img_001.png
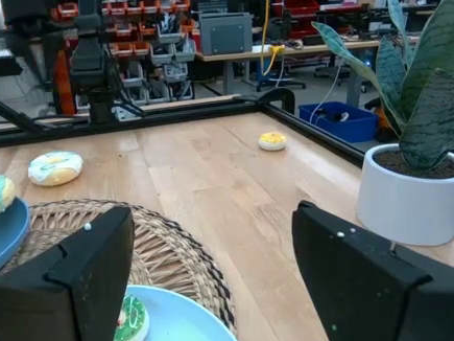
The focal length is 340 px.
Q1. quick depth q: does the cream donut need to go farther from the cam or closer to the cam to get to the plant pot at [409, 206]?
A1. Closer.

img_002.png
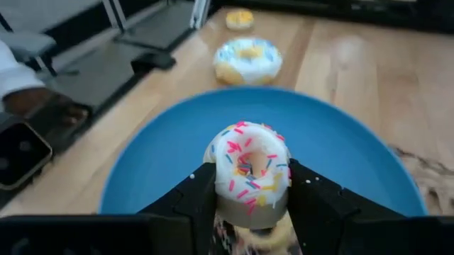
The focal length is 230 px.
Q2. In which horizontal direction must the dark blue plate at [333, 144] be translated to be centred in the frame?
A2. Left.

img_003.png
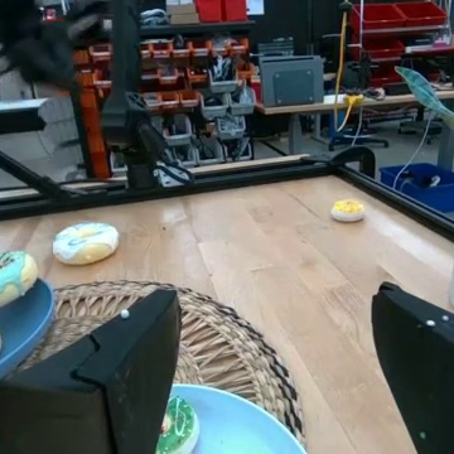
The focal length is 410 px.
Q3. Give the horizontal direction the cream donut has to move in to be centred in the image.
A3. Right.

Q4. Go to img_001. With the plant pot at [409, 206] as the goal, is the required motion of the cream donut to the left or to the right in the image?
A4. Right.

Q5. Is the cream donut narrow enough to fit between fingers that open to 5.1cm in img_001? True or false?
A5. False.

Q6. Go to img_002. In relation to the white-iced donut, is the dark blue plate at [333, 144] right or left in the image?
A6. Right.

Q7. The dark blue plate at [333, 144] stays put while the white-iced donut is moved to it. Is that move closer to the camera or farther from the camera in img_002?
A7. Farther.

